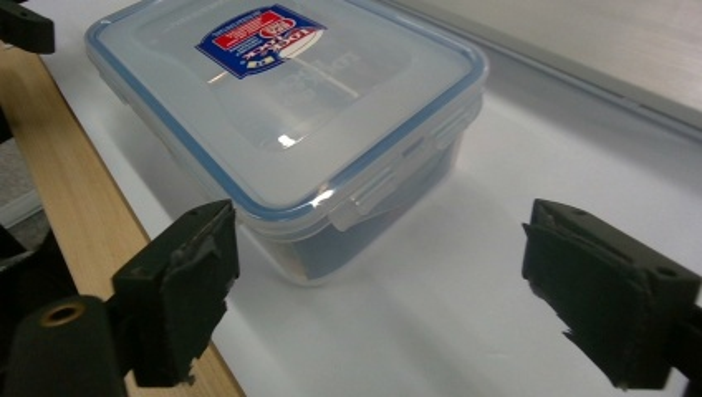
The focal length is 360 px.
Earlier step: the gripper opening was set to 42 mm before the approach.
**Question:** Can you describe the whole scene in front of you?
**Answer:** A clear plastic food container with a blue seal around its lid sits on a white surface, with a red and blue label stuck on top. Dark gripper fingers reach in from the left and right edges of the view. A strip of light wood runs along the left side.

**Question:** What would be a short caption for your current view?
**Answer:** Clear lidded container near gripper

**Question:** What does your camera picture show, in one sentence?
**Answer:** It shows a closed, see-through plastic container on a white surface, seen from between two dark gripper fingers.

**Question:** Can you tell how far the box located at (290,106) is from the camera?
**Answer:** 14.9 cm

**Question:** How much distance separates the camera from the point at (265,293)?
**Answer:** 17.5 cm

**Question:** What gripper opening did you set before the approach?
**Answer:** The gripper opening was set to 42 mm.

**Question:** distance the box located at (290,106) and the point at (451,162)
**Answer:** 10.0 cm

